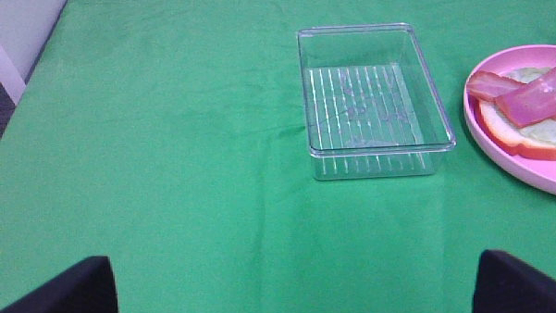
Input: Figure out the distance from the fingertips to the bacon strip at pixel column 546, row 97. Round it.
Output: approx. 44 cm
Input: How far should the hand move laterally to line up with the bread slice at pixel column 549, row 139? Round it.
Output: right by 25 cm
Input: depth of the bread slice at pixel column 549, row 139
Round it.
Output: approx. 44 cm
